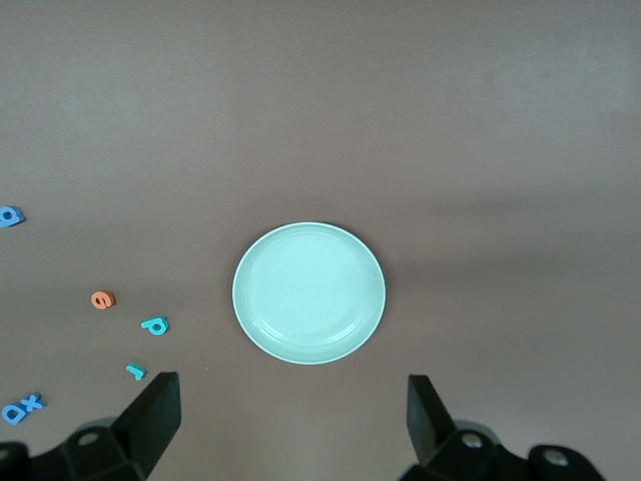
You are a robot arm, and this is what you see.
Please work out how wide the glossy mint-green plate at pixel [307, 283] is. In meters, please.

0.197

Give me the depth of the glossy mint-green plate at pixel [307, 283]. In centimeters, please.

52.1

